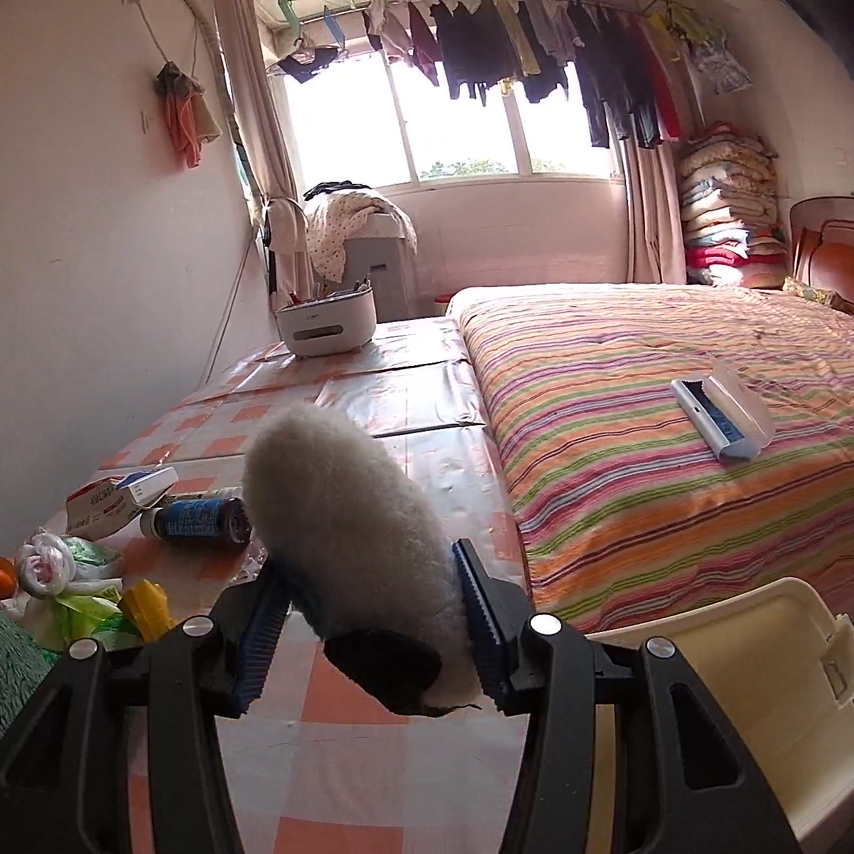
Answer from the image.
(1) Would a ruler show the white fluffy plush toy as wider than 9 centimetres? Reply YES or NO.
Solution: NO
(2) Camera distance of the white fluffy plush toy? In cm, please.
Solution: 9.3 centimetres
